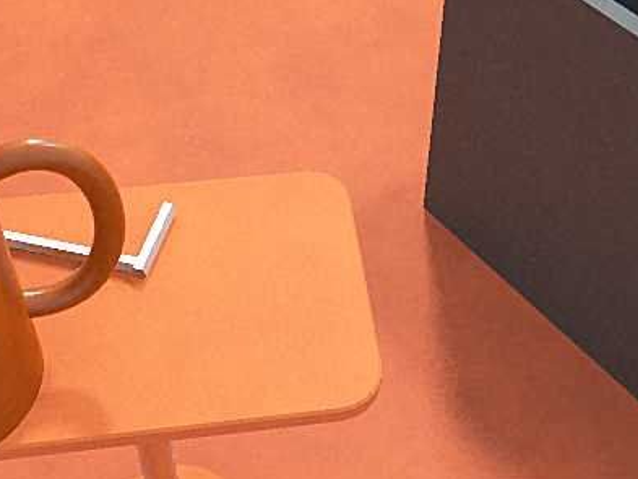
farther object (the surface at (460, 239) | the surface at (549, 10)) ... the surface at (460, 239)
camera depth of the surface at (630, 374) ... 59.2 centimetres
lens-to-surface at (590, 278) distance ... 57.8 centimetres
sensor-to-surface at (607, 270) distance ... 56.1 centimetres
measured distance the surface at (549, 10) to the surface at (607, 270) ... 14.6 centimetres
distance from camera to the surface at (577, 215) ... 55.9 centimetres
